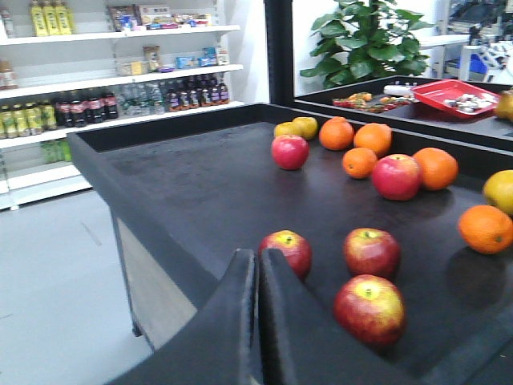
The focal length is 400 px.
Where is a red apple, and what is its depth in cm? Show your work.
Pixel: (396, 176)
Edge pixels: (396, 154), (396, 200)
Apparent span = 200 - 154 = 46 px
True span ≈ 9.2 cm
Distance = focal length * true span / apparent span = 400 * 9.2 / 46 = 80.0 cm
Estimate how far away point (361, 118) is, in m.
1.268
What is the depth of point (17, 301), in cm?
166.2
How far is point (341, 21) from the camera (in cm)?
288.6
